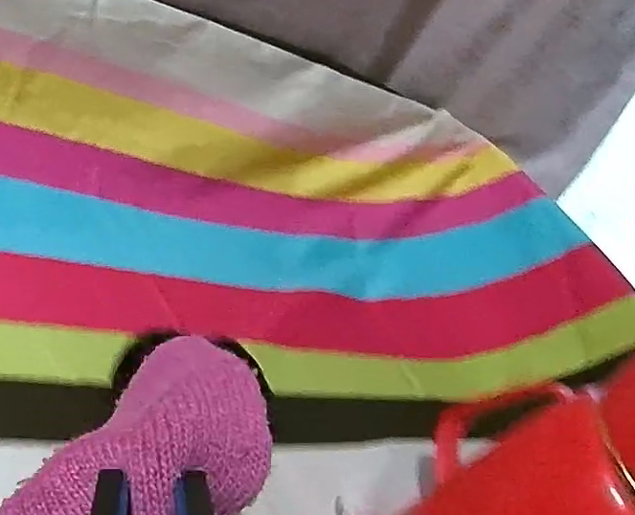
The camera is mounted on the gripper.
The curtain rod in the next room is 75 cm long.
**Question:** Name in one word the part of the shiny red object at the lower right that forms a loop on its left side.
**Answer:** Handle

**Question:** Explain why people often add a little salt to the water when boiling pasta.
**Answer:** People add salt so that the pasta takes on more flavour as it cooks.

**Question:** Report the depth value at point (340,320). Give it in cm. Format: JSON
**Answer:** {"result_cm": 48.9}

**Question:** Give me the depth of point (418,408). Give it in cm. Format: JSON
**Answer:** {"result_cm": 45.0}

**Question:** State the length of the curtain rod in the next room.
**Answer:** The curtain rod is 75 cm long.

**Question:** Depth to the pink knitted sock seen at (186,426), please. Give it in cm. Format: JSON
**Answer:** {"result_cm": 11.2}

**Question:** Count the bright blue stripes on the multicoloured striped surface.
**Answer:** There is one bright blue stripe.

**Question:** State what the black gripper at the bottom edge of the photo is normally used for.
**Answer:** It is normally used for grasping and holding objects.

